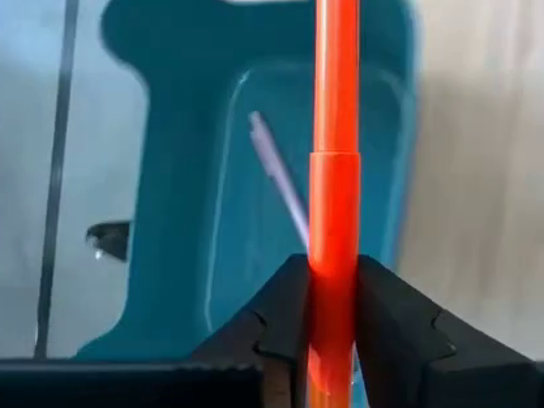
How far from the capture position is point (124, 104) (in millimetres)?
1643

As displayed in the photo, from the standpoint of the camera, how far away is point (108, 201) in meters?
1.681

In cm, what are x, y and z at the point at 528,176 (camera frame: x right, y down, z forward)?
(15.7, -1.7, 24.7)

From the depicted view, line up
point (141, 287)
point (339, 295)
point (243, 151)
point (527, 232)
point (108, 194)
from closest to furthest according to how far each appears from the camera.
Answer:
point (339, 295)
point (527, 232)
point (141, 287)
point (243, 151)
point (108, 194)

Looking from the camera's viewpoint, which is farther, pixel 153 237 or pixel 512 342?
pixel 153 237

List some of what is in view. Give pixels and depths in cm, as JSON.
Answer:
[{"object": "pale pink pen", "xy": [278, 181], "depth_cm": 32.5}]

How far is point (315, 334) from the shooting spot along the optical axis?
94 millimetres

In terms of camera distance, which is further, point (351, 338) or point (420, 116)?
point (420, 116)

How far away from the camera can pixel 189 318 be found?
344mm

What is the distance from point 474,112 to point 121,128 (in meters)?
1.573

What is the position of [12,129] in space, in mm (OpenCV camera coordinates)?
(-1169, -336, 1969)

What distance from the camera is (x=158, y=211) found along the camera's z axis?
31.5 centimetres

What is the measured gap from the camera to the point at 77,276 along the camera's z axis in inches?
69.64

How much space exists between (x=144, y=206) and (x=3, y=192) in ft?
6.718

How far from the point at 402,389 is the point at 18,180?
2.211 meters

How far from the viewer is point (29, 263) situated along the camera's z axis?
1922 millimetres

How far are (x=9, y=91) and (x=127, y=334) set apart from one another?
2.083m

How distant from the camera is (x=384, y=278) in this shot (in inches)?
3.48
